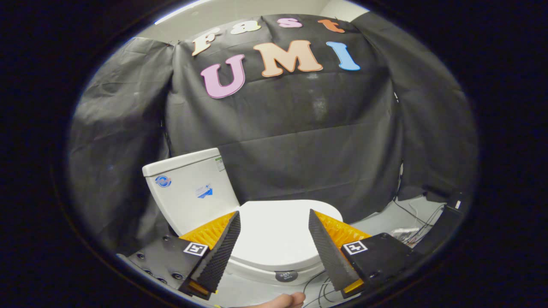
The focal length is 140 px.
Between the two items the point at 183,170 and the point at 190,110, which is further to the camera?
the point at 190,110

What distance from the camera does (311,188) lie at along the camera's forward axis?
76.1 cm

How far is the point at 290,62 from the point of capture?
582 millimetres

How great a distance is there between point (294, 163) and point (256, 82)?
1.813 ft

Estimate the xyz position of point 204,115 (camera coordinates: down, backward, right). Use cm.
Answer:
(-29.6, -70.7, -42.9)

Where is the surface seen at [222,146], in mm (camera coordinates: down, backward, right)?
(-85, -741, -303)

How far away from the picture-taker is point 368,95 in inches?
25.42

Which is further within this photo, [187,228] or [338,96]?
[338,96]

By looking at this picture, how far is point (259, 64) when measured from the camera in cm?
60.8

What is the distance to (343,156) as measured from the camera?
728mm

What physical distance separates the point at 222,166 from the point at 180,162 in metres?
0.207

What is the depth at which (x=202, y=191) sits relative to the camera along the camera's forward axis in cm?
45.2

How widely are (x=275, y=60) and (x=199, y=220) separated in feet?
3.089

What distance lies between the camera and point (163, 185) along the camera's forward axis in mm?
319

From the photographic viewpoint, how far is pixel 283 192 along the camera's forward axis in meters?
0.772

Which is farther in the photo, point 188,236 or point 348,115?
point 348,115

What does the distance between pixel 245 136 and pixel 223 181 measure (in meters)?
0.306

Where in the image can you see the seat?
(253,270)
